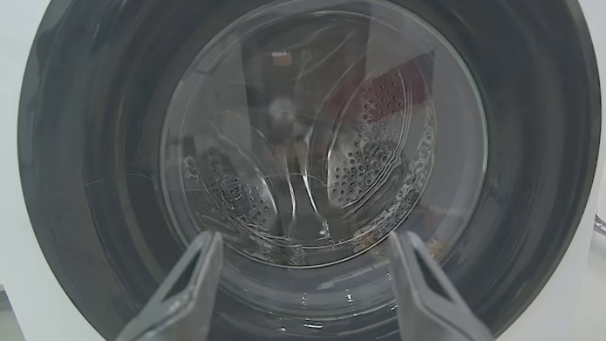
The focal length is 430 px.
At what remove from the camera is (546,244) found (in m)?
0.42

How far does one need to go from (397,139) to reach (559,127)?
5.70 inches

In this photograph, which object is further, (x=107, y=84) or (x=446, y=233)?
(x=446, y=233)

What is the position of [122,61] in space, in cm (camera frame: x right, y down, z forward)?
(-12.9, -7.8, 31.7)

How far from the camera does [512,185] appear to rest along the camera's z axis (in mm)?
413

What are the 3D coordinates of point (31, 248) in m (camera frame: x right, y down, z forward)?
(-0.234, 0.066, 0.358)

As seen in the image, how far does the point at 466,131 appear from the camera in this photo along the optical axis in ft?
1.36

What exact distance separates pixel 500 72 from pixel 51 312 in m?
0.46

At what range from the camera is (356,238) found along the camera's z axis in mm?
455

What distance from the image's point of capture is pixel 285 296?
42.6 cm

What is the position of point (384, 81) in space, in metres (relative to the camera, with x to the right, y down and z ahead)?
(0.075, -0.080, 0.404)

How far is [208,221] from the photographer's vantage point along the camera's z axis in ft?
1.33

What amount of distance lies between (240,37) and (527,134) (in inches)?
10.59

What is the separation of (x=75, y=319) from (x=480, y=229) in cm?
40.3

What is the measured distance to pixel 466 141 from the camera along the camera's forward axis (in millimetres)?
418

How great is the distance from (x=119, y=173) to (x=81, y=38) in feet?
0.33

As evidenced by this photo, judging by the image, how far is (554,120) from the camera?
0.39 metres

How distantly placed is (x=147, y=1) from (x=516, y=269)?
0.41 m

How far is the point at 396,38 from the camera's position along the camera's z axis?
15.00 inches

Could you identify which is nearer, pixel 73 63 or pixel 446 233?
pixel 73 63
